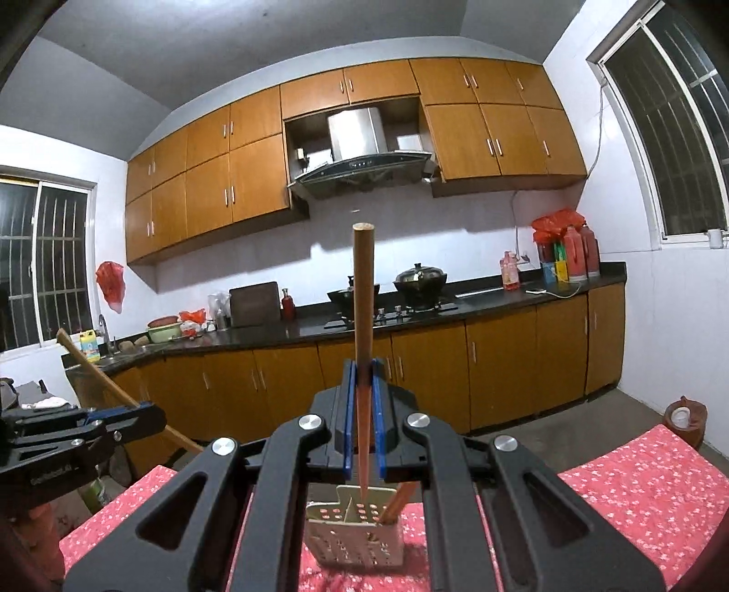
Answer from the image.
Guess how far the spot at pixel (182, 374) is from the lens. Give it in meters.

1.54 metres

Could you estimate how far the spot at pixel (416, 301) is from the camera in meters?

1.63 metres

Say which is nearer to the lens: the spot at pixel (328, 405) or the spot at pixel (246, 250).

The spot at pixel (328, 405)

Could you estimate how far the spot at pixel (238, 96) is from the camera in meters?

1.61 metres

Quick one: depth of the spot at pixel (364, 210) in meters?

1.92 metres

What's the distance to the spot at pixel (487, 245) from the camera position in meters?

1.85 metres

